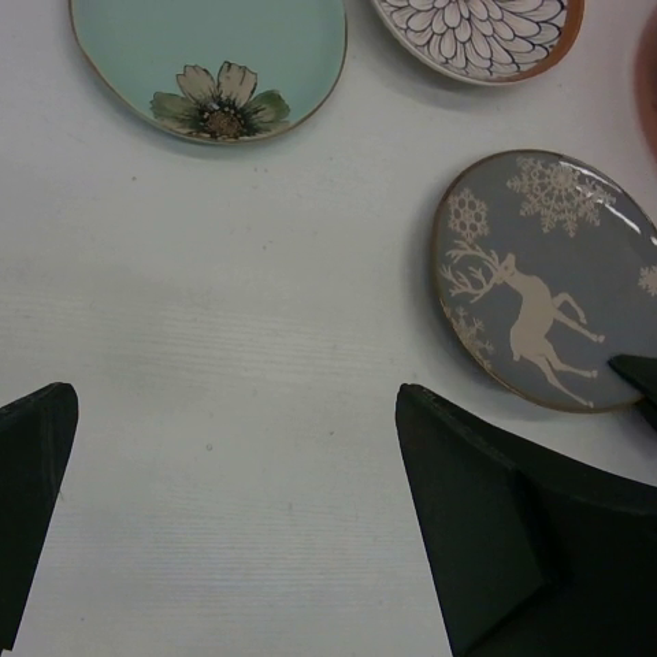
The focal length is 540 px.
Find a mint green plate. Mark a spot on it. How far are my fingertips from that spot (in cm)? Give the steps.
Where the fingertips would meet: at (234, 395), depth ≈ 14.9 cm
Mint green plate: at (216, 71), depth ≈ 37.8 cm
Ahead = object depth − fingertip depth = 37.8 − 14.9 = 22.9 cm
Right of the fingertips ≈ -2.1 cm
Down from the fingertips ≈ -20.4 cm
Total distance = √(ahead² + right² + down²) = √(22.9² + (-2.1)² + (-20.4)²) = 30.7 cm
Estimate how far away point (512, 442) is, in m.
0.098
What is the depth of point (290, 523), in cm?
35.0
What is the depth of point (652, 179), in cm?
46.4
